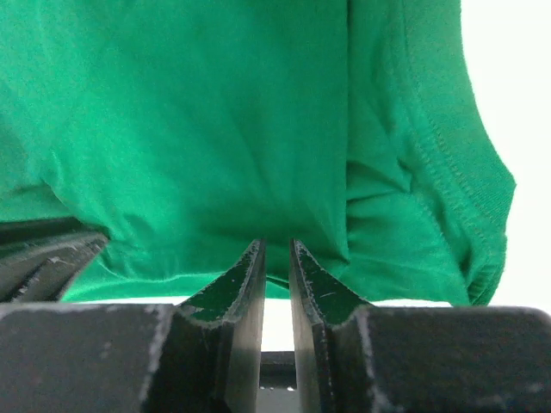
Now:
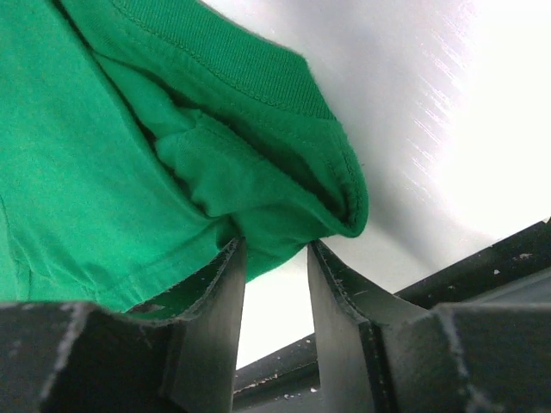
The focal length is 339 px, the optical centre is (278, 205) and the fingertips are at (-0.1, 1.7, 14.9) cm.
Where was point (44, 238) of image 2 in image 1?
[96, 171]
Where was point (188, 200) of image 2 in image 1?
[346, 233]
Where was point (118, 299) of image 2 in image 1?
[152, 264]
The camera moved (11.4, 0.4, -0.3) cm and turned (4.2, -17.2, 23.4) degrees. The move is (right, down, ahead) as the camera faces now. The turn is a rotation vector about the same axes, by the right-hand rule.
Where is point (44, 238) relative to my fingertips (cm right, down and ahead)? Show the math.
Match in image 1: (96, 171)
Lens distortion: small
Corrected for the turn = (96, 171) rotated by (-4.2, 17.2, -23.4) degrees = (215, 246)
Disparity in x = 215 - 44 = 171 px
Pixels from centre = 215 - 278 = -63 px
Depth = (focal length * move right - pixels from centre * move ahead) / disparity = (339 * 11.4 - (-63) * (-0.3)) / 171 = (3864.6 - 18.9) / 171 = 3845.7 / 171 = 22.5 cm
Right of the camera: about -15.8 cm
Down from the camera: about 2.3 cm
Offset = (right, down, depth) - fingertips = (-15.8, 2.3, 22.5) - (-0.1, 1.7, 14.9) = (-15.7, 0.6, 7.6) cm
Would the fingertips close on that exact spot? no
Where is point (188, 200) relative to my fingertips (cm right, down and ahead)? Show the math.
Match in image 1: (346, 233)
Lens distortion: small
Corrected for the turn = (346, 233) rotated by (-4.2, 17.2, -23.4) degrees = (472, 207)
Disparity in x = 472 - 188 = 284 px
Pixels from centre = 472 - 278 = 194 px
Depth = (focal length * move right - pixels from centre * move ahead) / disparity = (339 * 11.4 - 194 * (-0.3)) / 284 = (3864.6 - (-58.2)) / 284 = 3922.8 / 284 = 13.8 cm
Right of the camera = (x - centre x) * depth / focal length = (188 - 278) * 13.8 / 339 = -3.7 cm
Down from the camera = (y - centre y) * depth / focal length = (200 - 205) * 13.8 / 339 = -0.2 cm
Offset = (right, down, depth) - fingertips = (-3.7, -0.2, 13.8) - (-0.1, 1.7, 14.9) = (-3.6, -1.9, -1.1) cm
Would the fingertips close on that exact spot? no
